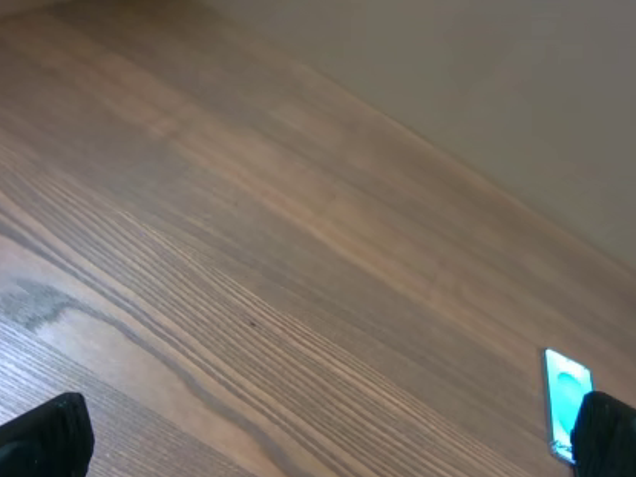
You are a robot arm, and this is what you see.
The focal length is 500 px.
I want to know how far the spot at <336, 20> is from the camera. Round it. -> around 83 cm
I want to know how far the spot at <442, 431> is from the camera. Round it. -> around 47 cm
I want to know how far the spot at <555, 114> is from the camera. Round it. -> around 77 cm
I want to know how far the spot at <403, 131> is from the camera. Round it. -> around 86 cm
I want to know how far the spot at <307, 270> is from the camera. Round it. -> around 55 cm
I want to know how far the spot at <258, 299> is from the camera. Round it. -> around 50 cm
